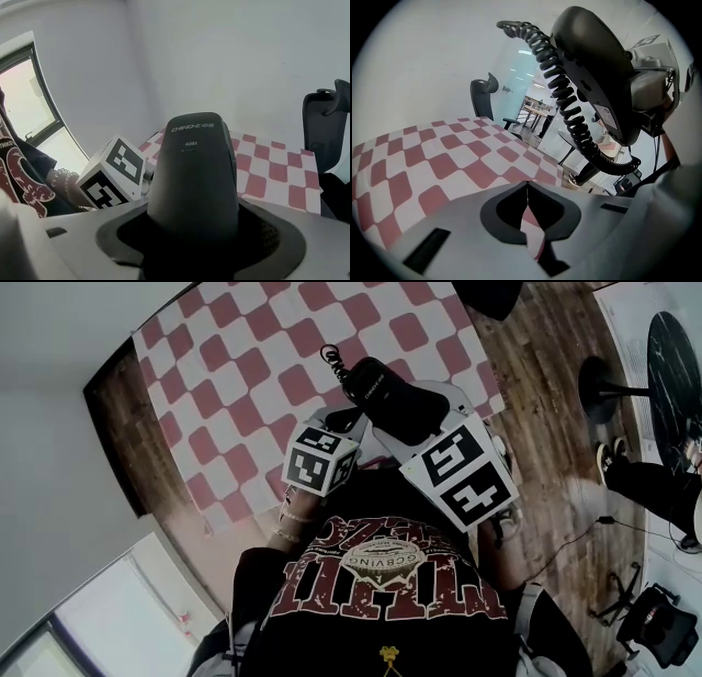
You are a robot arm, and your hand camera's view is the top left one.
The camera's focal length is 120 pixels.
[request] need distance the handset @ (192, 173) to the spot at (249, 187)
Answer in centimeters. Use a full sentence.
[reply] A straight line from the handset @ (192, 173) to the spot at (249, 187) would be 34.7 cm long.
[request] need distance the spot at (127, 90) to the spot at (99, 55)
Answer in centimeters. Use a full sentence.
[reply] A straight line from the spot at (127, 90) to the spot at (99, 55) would be 50.0 cm long.
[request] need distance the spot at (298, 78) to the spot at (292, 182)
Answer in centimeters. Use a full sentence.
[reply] A straight line from the spot at (298, 78) to the spot at (292, 182) would be 81.7 cm long.
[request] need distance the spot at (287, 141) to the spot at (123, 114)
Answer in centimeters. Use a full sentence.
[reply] A straight line from the spot at (287, 141) to the spot at (123, 114) would be 180.1 cm long.
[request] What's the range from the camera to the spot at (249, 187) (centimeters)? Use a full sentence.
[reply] From the lens, the spot at (249, 187) is about 32.9 cm away.
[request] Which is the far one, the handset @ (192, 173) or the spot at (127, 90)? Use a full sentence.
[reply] In this photo, of the handset @ (192, 173) and the spot at (127, 90), the more distant one is the spot at (127, 90).
